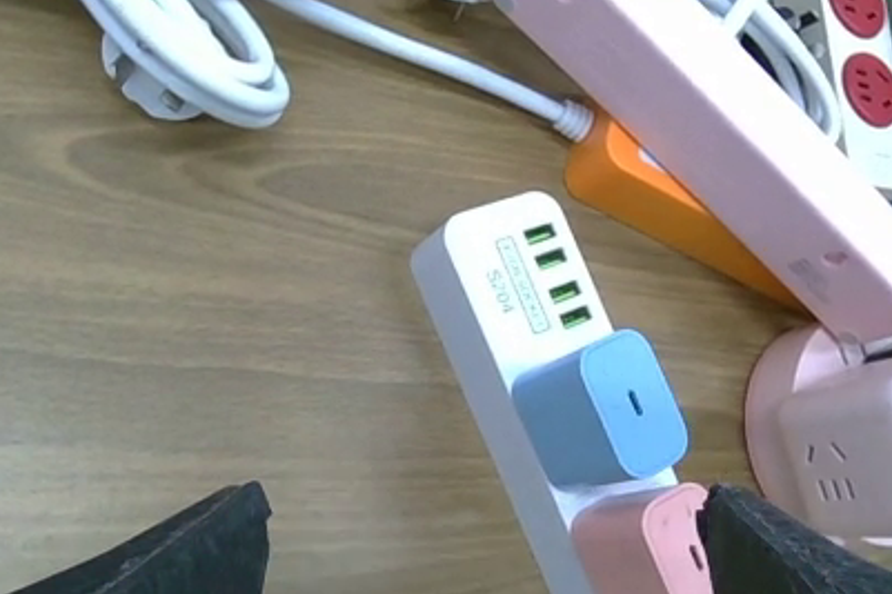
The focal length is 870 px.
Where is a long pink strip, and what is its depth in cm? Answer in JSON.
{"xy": [692, 83], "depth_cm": 28.7}
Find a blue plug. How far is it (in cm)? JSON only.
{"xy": [603, 406], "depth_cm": 24.8}
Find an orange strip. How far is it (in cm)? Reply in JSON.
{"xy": [659, 205], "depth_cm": 33.7}
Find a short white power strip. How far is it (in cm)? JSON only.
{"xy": [519, 317], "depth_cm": 28.9}
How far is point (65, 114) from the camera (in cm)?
26.3
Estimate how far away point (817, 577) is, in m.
0.100
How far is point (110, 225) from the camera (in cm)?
26.4
